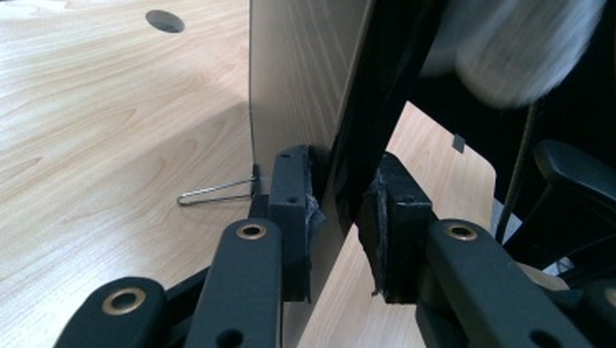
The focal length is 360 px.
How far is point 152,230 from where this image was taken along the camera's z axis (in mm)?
278

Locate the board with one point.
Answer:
(303, 73)

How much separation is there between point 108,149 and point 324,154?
0.912ft

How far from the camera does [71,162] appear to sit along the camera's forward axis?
281 millimetres

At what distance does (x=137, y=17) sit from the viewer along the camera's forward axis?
43.7cm

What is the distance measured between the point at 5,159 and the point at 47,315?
128 millimetres

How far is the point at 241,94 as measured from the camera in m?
0.434

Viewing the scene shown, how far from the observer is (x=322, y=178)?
0.309ft

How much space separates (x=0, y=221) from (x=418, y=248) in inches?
10.97

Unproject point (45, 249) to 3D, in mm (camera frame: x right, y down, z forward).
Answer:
(-178, 52, 235)

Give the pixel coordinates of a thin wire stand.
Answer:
[217, 192]

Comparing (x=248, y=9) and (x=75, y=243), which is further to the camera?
(x=248, y=9)

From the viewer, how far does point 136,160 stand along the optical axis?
12.20 inches

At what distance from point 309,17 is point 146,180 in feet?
0.791

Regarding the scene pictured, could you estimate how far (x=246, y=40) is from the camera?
517mm

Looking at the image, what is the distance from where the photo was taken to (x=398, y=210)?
78 mm

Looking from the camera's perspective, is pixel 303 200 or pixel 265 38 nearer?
pixel 303 200

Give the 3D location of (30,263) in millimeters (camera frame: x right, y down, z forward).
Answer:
(-182, 59, 227)

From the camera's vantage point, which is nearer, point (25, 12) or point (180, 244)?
point (180, 244)
